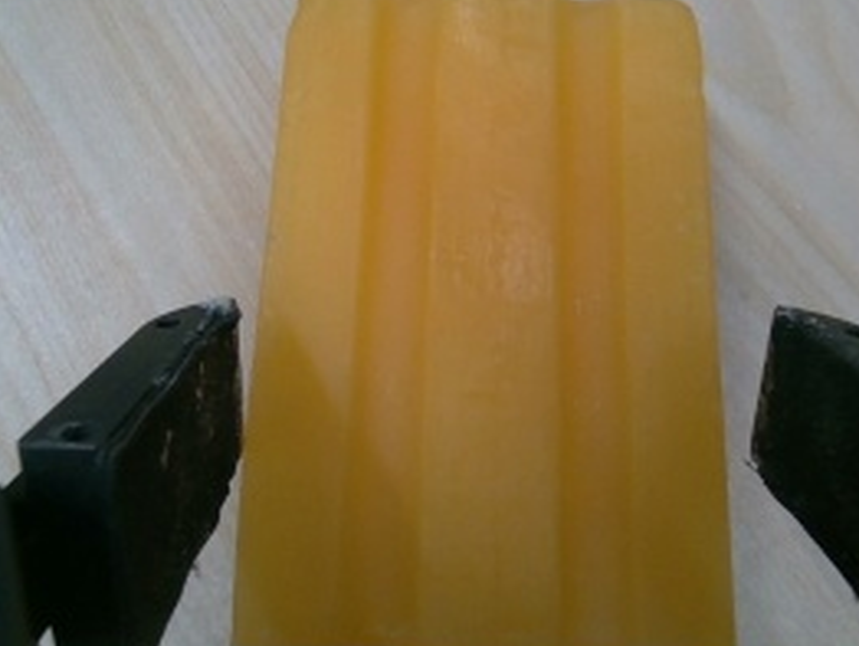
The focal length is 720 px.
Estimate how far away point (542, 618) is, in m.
0.10
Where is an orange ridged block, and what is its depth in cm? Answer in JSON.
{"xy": [490, 323], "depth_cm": 11.1}
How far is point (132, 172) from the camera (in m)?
0.14
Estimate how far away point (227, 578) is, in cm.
12.8
